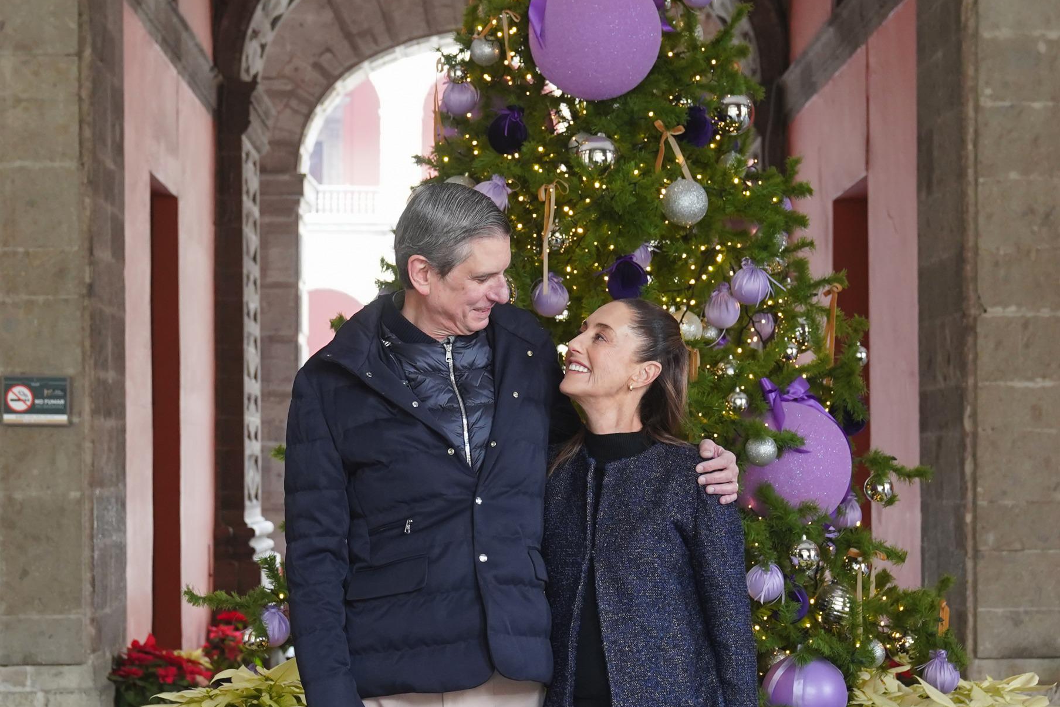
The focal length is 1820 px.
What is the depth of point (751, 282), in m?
4.477
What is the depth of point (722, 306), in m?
4.484
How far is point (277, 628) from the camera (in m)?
4.961
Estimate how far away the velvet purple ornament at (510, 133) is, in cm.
468.0
